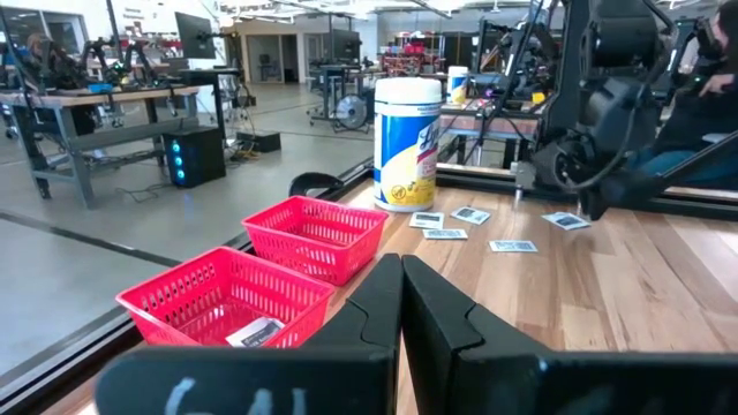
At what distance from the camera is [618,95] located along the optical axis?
15.84 inches

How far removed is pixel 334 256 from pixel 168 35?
450.5 cm

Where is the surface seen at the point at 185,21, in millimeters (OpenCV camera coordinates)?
(-1734, -1770, 3436)

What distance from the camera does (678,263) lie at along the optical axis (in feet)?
1.559

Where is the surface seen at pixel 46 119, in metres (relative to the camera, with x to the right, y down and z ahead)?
(-2.852, -0.812, 3.241)

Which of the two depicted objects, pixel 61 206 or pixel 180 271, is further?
pixel 61 206

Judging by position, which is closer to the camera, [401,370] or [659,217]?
[401,370]

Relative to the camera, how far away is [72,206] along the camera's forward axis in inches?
116.47

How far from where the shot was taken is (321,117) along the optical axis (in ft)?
16.344

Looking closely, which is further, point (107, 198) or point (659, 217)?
point (107, 198)

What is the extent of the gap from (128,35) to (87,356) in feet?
14.679

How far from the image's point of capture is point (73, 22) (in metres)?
3.558

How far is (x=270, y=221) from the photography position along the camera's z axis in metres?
0.515

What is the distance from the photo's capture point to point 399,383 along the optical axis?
290 millimetres

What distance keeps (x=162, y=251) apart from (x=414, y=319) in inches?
100.43

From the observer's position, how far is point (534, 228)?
57.8cm

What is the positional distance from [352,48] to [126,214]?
10.959 ft

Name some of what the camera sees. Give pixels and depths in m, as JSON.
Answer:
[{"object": "bins", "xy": [219, 296], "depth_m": 0.386}]
